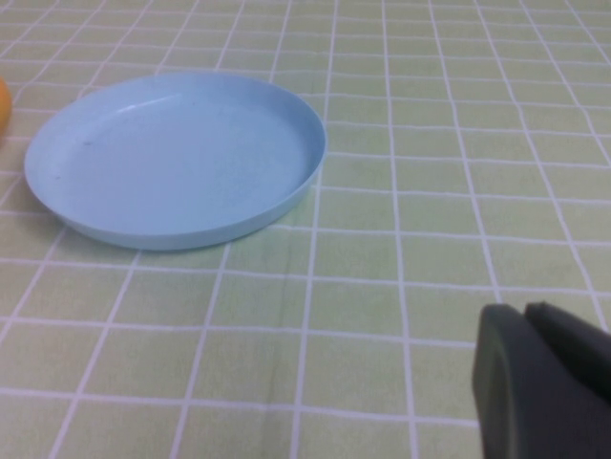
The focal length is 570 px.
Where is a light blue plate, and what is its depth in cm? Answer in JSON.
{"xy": [173, 162], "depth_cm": 37.3}
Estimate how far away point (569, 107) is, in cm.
43.7
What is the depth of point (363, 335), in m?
0.278
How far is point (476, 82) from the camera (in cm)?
46.2
